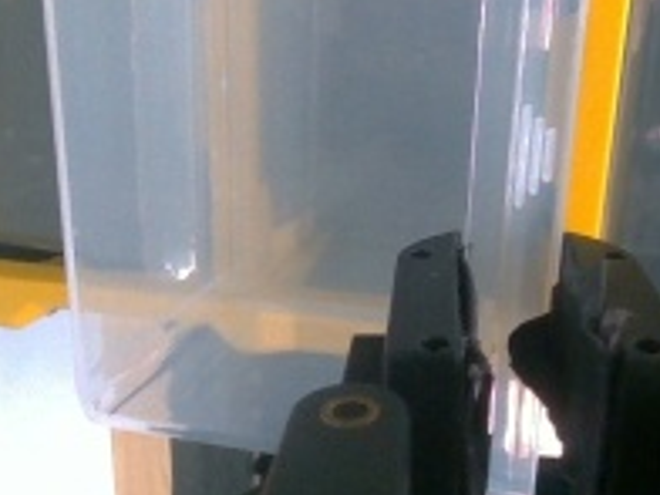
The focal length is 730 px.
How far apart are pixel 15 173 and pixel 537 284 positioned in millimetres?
171

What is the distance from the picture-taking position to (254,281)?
19.8 cm

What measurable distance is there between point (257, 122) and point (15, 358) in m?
0.174

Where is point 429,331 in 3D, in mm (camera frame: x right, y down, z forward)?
(11, 10, 82)

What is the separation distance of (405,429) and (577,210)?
13.1cm

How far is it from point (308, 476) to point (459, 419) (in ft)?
0.069

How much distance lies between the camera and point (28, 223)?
0.233 meters

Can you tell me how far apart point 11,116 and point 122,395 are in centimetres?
9.4

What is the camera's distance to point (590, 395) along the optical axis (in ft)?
0.260

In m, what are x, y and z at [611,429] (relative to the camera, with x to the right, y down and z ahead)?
(0.030, 0.019, 0.074)

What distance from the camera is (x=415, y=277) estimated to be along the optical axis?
0.096 metres

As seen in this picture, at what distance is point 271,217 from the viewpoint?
199mm

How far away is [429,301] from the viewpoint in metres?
0.089

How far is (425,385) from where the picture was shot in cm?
7.8

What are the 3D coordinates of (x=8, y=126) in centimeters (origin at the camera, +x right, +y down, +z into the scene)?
(-9.1, -3.5, 22.5)

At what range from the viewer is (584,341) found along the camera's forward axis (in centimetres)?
8.4

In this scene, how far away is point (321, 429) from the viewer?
0.229ft

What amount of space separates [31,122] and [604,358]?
0.629 ft
